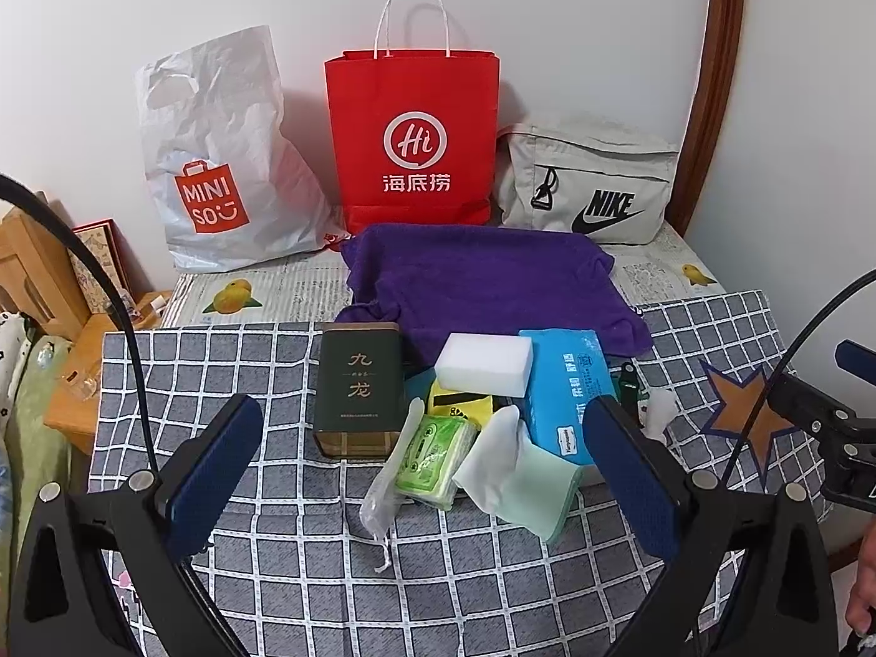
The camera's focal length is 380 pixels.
Would the white sponge go between two walls 3 cm apart? (yes/no)
Answer: no
Would the dark green tin go between two walls 20 cm apart? (yes/no)
Answer: yes
Give me the range from the camera to the red paper bag near (x=414, y=143). Tell me briefly.
Answer: It's about 49.8 cm away.
Is the white Miniso bag near (x=217, y=161) nearer to the camera than the purple towel, or the other way round? Tell me briefly.
Answer: The white Miniso bag, by the look of it.
how long the white sponge is? Tell me briefly.
Answer: It measures roughly 8.4 cm.
Work out whether the checked cloth near (x=462, y=573) or the grey Nike bag near (x=593, y=186) is the more distant one. Tell me briefly.
Answer: Probably the grey Nike bag.
